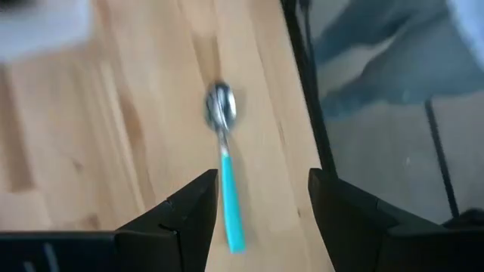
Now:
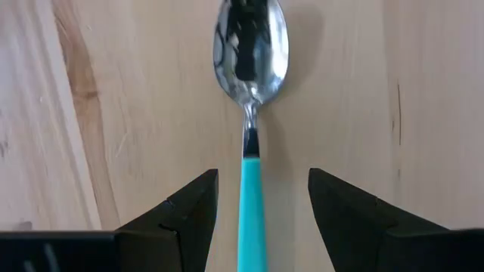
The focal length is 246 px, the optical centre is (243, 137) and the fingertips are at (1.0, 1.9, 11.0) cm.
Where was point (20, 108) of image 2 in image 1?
[94, 145]
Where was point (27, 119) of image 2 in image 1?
[97, 151]
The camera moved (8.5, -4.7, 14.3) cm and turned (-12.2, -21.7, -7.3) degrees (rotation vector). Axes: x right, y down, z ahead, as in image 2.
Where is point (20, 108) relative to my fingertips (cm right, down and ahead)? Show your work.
Same point in image 1: (94, 145)
Lens distortion: small
Corrected for the turn = (94, 145) rotated by (12.2, 21.7, 7.3) degrees = (203, 83)
Shift in x = 203 - 20 = 183 px
Pixels from centre = 203 - 243 = -40 px
Depth = (focal length * move right - pixels from centre * move ahead) / shift = (246 * 8.5 - (-40) * 14.3) / 183 = (2091 - (-572)) / 183 = 2663 / 183 = 14.6 cm
Right of the camera: about -13.4 cm
Down from the camera: about -1.8 cm
From the fingertips = (right, down, depth) - fingertips = (-13.4, -1.8, 14.6) - (1.0, 1.9, 11.0) = (-14.4, -3.7, 3.6) cm
Between the fingers? no
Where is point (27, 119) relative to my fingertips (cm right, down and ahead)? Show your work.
Same point in image 1: (97, 151)
Lens distortion: small
Corrected for the turn = (97, 151) rotated by (12.2, 21.7, 7.3) degrees = (205, 88)
Shift in x = 205 - 27 = 178 px
Pixels from centre = 205 - 243 = -38 px
Depth = (focal length * move right - pixels from centre * move ahead) / shift = (246 * 8.5 - (-38) * 14.3) / 178 = (2091 - (-543.4)) / 178 = 2634.4 / 178 = 14.8 cm
Right of the camera: about -13.2 cm
Down from the camera: about -1.2 cm
From the fingertips = (right, down, depth) - fingertips = (-13.2, -1.2, 14.8) - (1.0, 1.9, 11.0) = (-14.2, -3.1, 3.8) cm
Between the fingers? no
